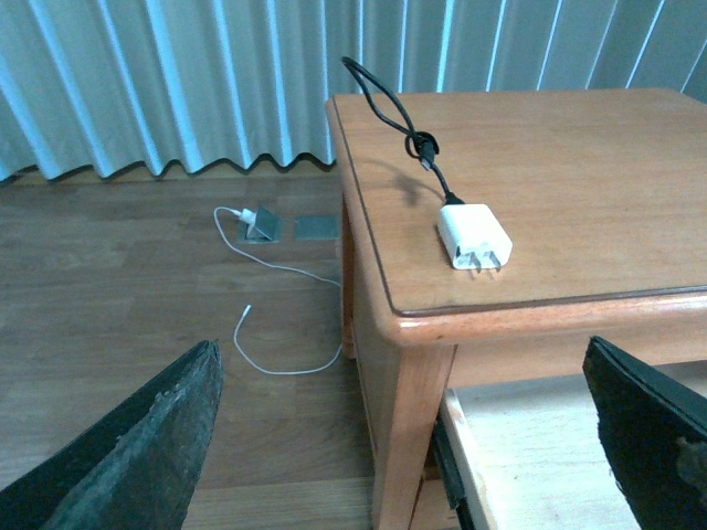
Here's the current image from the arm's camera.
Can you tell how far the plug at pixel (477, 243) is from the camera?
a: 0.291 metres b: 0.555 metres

a

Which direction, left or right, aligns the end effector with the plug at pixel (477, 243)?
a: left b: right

b

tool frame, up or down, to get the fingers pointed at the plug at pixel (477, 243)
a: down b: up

a

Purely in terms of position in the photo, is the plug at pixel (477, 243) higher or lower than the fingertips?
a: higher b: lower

a

